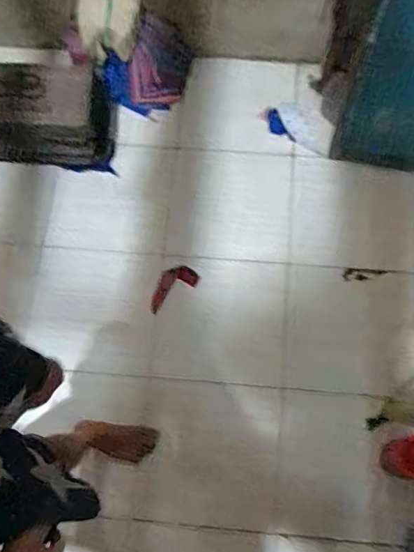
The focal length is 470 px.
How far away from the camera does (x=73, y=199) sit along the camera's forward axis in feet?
5.460

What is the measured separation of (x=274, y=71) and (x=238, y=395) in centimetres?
116.6

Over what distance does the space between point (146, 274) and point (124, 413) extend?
1.501 ft

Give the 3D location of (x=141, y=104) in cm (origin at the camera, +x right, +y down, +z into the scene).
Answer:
(-23.4, -60.7, 177.5)

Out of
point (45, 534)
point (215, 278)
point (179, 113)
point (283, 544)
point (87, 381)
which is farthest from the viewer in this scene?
point (179, 113)

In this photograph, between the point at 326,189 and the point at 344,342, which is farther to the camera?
the point at 326,189

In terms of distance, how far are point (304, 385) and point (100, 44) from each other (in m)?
1.238

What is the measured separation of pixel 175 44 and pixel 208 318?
3.205 feet

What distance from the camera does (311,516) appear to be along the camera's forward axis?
1253 millimetres

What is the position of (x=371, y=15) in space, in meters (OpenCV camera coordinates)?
(0.513, -0.800, 1.575)

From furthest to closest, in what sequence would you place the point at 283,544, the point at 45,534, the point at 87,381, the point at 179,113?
the point at 179,113 > the point at 87,381 > the point at 283,544 > the point at 45,534

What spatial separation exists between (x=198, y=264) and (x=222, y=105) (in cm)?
61.5

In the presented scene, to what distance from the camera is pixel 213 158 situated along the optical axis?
174.9cm

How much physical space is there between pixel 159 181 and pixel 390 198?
792mm

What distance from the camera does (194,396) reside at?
1386 millimetres

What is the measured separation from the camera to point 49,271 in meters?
1.587

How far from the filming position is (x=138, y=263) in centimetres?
156.9

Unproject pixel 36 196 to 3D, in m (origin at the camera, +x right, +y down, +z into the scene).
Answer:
(-0.593, -0.269, 1.683)

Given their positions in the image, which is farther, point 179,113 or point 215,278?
point 179,113

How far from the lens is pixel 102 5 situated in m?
1.587

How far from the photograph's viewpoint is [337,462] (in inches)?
51.38

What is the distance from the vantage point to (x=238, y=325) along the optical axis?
1491 mm

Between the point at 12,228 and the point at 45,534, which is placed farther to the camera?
the point at 12,228
